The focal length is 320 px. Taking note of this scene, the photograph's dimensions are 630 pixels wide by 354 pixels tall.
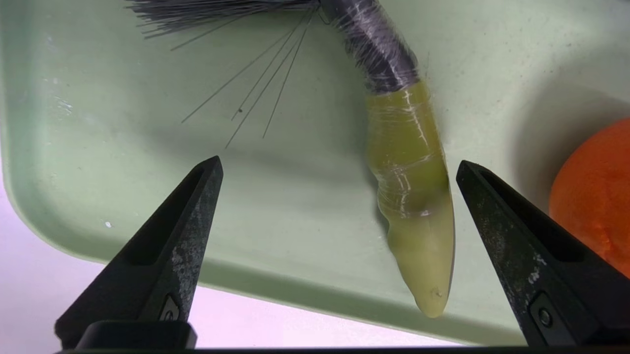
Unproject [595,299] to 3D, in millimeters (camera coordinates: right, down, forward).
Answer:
(58, 25, 65)

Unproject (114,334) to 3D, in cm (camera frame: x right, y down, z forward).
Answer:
(-3.6, 2.8, 5.7)

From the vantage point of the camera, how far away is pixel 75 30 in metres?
0.12

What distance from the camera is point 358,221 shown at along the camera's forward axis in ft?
0.51

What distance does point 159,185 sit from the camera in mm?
148

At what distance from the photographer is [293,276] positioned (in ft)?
0.55

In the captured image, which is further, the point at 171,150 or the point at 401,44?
the point at 171,150

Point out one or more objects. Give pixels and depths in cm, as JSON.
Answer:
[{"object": "brush handle", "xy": [414, 196], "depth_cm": 12.1}]

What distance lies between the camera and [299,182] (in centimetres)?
14.9

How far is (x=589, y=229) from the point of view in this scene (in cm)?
11.2

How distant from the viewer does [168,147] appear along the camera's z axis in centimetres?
14.2

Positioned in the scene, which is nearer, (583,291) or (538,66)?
(583,291)

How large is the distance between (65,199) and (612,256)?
0.23 meters

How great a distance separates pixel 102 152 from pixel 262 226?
3.15 inches

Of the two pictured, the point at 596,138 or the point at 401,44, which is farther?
the point at 596,138

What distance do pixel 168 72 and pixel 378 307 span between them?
15.7 centimetres

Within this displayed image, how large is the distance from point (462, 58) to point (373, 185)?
6.5 cm

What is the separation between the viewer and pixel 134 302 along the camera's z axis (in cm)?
6.4
